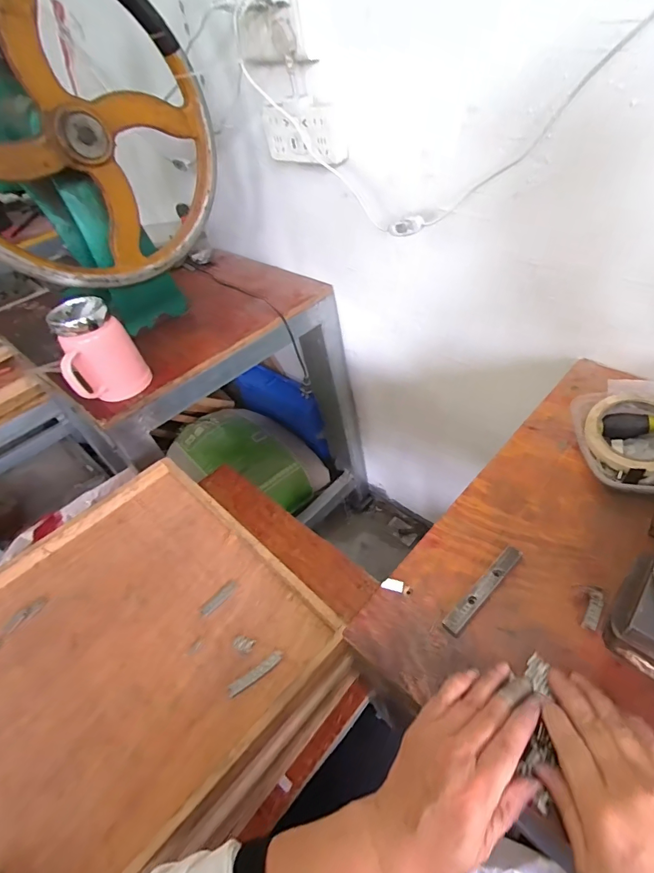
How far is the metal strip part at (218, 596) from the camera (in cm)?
48.9
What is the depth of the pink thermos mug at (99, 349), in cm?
63.8
